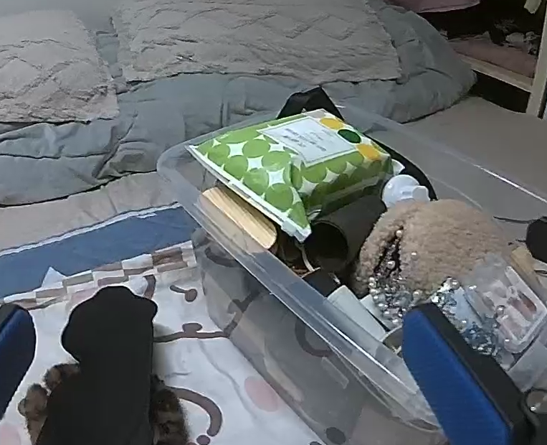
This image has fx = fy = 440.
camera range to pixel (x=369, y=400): 28.6 cm
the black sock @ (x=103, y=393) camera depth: 34.9 cm
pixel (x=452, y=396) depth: 9.2 cm
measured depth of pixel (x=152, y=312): 44.1 cm
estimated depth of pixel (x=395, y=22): 109.1 cm
